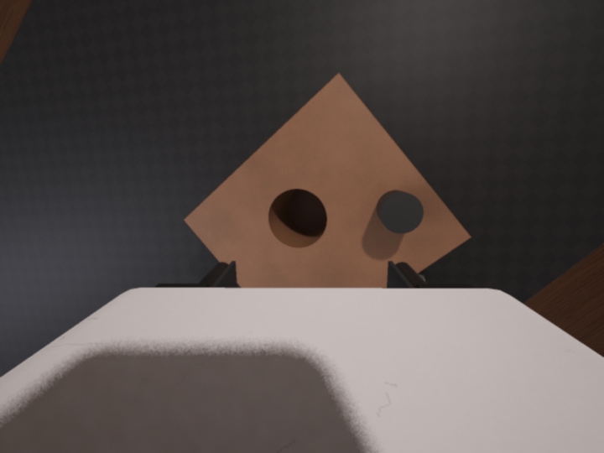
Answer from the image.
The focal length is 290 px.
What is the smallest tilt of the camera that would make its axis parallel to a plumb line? about 14 deg
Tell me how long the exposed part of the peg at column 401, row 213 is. about 0.024 metres
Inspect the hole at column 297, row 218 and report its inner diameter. about 0.041 metres
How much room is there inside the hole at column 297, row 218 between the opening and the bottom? about 0.064 metres
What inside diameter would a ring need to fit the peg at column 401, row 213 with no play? about 0.023 metres
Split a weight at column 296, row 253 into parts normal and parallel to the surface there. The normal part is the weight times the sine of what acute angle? about 90 deg
